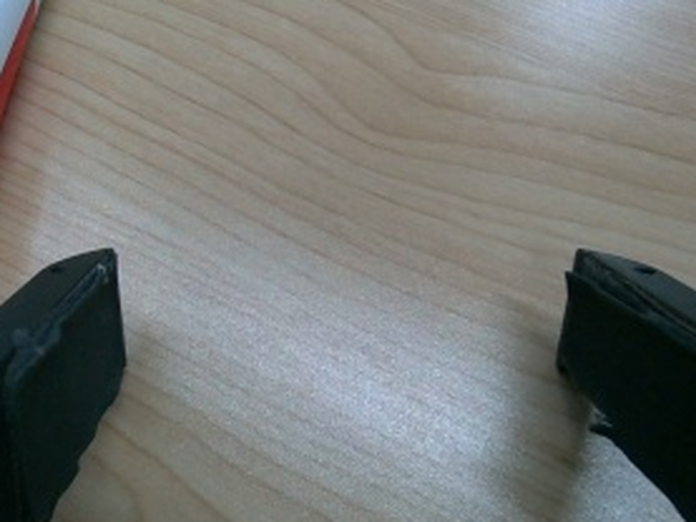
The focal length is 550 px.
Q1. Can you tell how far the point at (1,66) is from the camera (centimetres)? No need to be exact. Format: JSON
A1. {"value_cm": 11}

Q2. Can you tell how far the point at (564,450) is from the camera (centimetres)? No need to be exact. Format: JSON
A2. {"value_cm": 10}

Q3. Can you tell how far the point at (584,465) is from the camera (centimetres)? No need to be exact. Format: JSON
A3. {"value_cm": 10}

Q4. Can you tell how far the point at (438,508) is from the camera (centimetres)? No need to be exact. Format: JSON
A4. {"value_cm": 10}

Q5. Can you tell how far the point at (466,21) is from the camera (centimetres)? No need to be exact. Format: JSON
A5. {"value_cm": 15}

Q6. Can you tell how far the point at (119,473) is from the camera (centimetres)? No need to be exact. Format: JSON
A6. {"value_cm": 9}

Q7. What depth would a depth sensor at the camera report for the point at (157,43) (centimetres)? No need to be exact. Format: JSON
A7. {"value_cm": 14}

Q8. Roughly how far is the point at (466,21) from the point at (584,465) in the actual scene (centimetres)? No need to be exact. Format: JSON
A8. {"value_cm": 11}

